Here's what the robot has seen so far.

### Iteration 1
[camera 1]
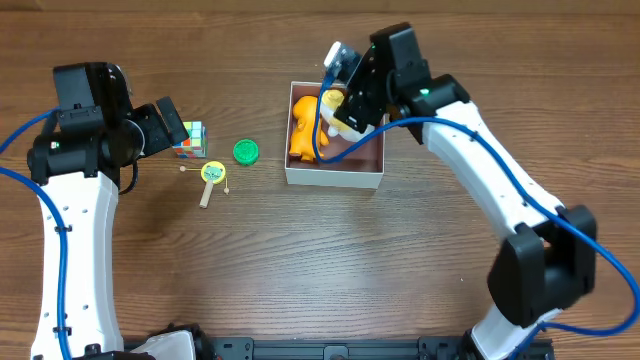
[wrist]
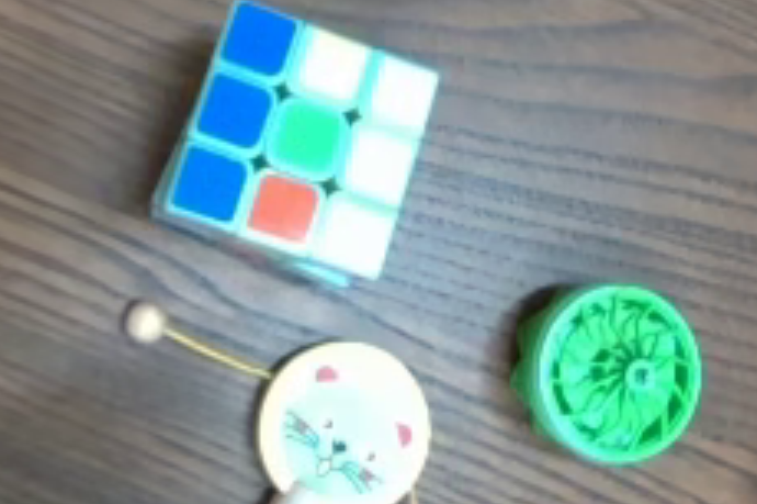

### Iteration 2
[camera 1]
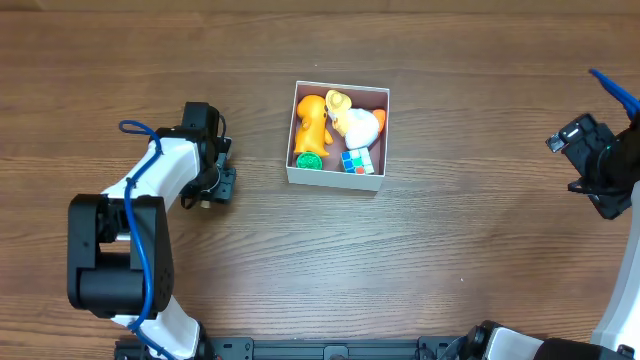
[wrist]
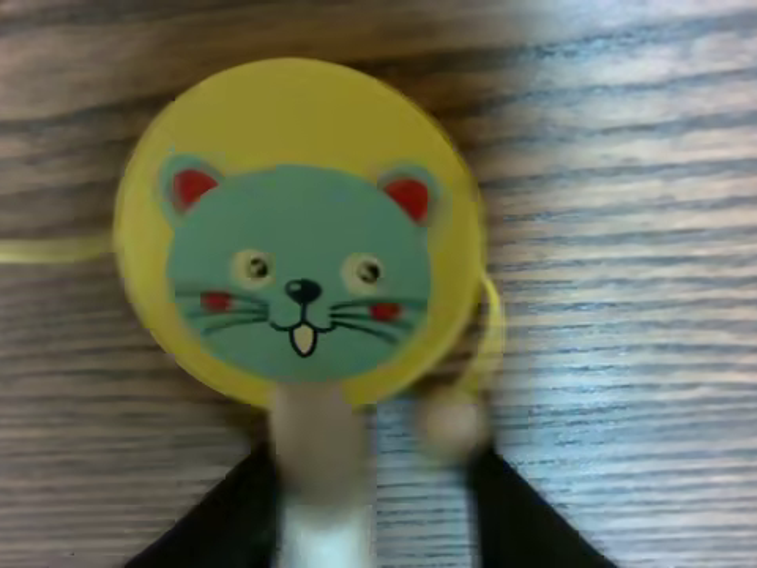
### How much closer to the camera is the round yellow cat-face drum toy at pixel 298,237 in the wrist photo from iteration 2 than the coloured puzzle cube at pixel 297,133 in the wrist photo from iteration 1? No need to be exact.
0.19 m

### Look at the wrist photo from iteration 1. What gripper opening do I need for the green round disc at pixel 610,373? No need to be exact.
0.06 m

